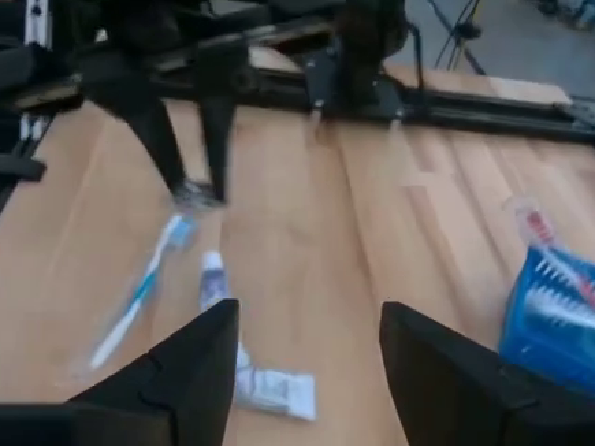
(1) With respect to the gripper, is the white toothpaste tube at (272, 390) located on the left or on the right?
Solution: left
(2) Depth to the white toothpaste tube at (272, 390), please.
Solution: 12.0 in
